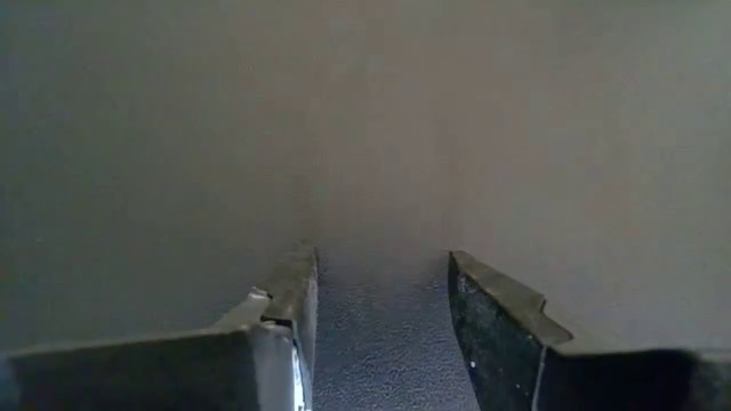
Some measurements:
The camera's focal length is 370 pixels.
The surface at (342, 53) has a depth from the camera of 13.1 cm.
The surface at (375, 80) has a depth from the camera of 12.9 cm.
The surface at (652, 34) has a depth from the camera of 13.1 cm.
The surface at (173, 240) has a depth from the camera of 11.9 cm.
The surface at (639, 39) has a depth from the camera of 13.1 cm.
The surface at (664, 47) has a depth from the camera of 13.0 cm.
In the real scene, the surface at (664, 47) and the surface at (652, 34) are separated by 0.6 cm, point to point.
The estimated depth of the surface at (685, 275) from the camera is 11.6 cm.
